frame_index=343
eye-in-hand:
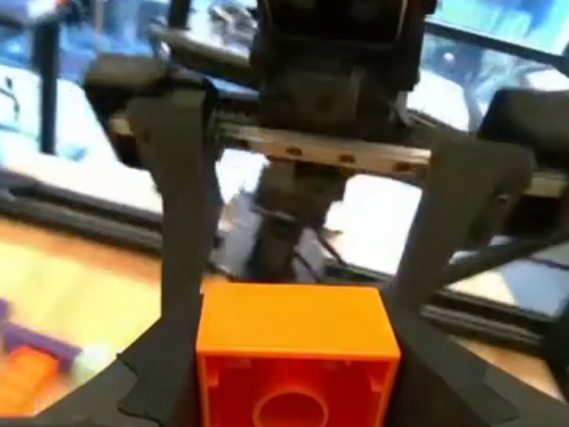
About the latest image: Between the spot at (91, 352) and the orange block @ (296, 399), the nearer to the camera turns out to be the orange block @ (296, 399).
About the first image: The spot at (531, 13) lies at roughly 3.071m from the camera.
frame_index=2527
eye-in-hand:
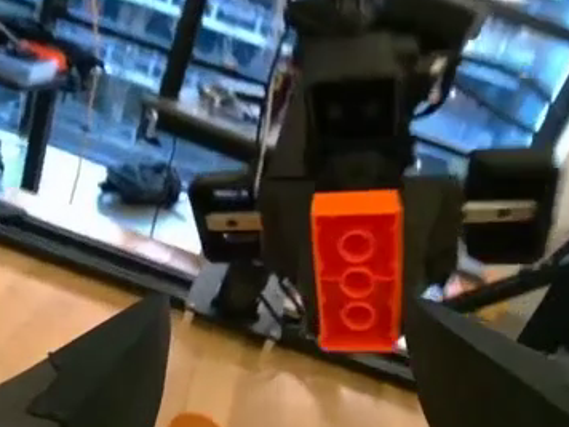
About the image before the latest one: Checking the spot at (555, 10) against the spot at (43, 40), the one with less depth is the spot at (43, 40).
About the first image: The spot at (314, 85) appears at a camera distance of 0.198m.
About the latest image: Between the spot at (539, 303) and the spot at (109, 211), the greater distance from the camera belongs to the spot at (109, 211).
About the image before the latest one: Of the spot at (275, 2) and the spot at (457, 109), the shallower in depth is the spot at (275, 2).
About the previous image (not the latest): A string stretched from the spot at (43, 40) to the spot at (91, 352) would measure 1.837m.
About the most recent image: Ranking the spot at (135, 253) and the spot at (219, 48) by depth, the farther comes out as the spot at (219, 48).
